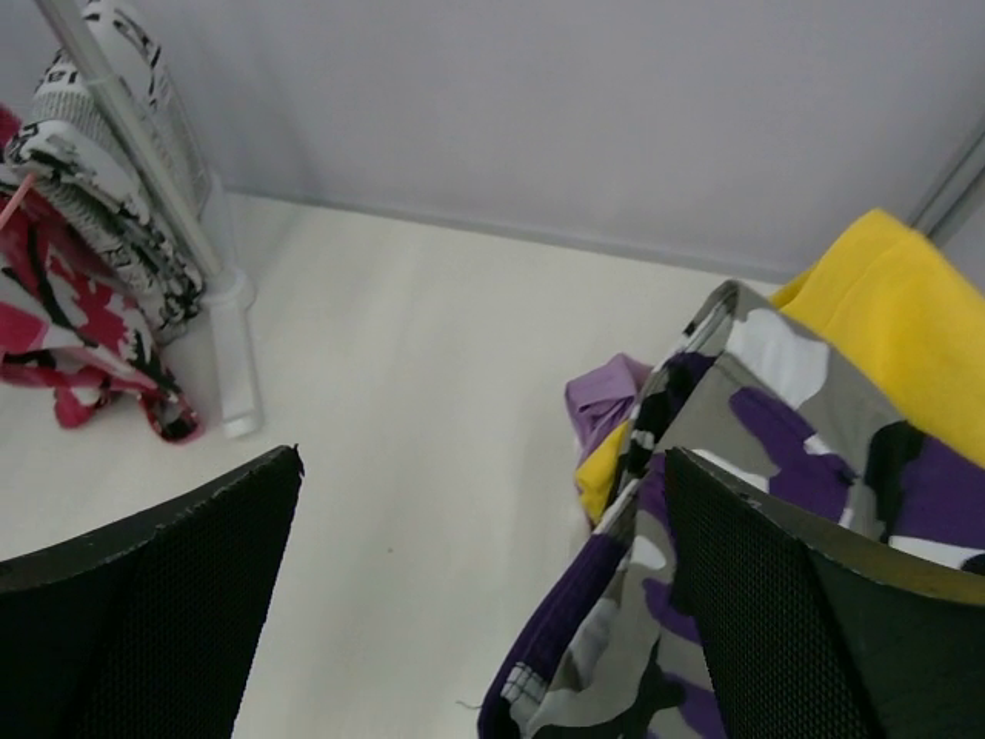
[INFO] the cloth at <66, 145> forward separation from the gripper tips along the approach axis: 11.8 in
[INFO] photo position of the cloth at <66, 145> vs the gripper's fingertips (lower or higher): higher
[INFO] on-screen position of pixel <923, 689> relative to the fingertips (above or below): below
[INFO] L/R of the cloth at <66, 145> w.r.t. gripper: left
